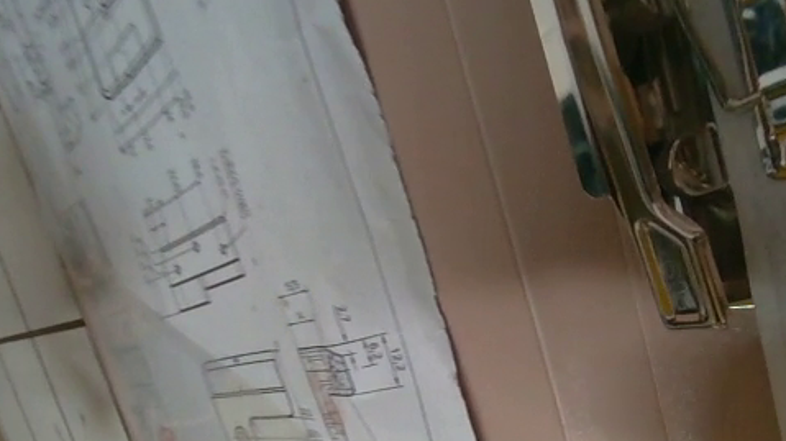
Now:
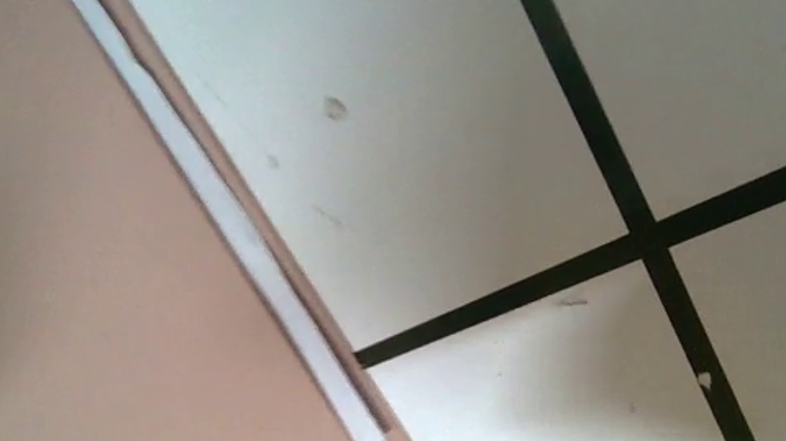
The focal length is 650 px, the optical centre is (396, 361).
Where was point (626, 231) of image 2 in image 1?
moved
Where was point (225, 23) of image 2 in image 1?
out of view
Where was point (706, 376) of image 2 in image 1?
moved
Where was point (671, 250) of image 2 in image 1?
moved
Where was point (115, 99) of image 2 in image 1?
out of view
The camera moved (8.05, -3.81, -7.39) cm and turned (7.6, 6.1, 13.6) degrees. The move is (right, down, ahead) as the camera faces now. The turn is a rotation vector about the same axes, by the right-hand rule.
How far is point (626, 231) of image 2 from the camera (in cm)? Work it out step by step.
In image 1: it moved, so can't triangulate
Depth by eye: about 9.0 cm
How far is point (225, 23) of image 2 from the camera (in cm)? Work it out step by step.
In image 1: out of view, so can't triangulate
Depth by eye: about 11.2 cm
